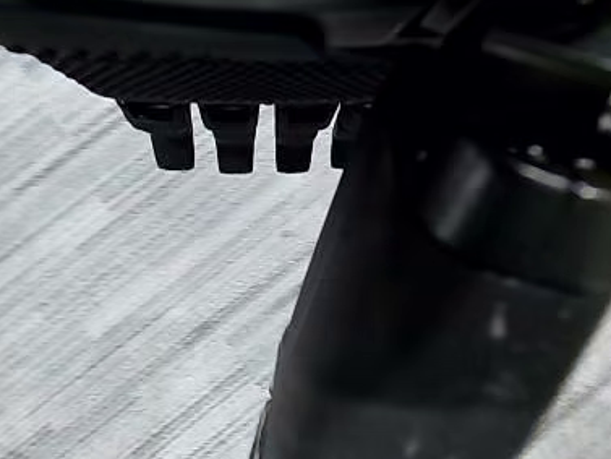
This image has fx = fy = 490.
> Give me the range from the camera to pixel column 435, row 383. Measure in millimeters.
63
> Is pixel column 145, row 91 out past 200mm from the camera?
no
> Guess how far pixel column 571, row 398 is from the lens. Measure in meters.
0.596
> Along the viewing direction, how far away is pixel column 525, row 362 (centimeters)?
6.2
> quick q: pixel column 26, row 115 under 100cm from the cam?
yes
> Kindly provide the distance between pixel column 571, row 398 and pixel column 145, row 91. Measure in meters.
0.651
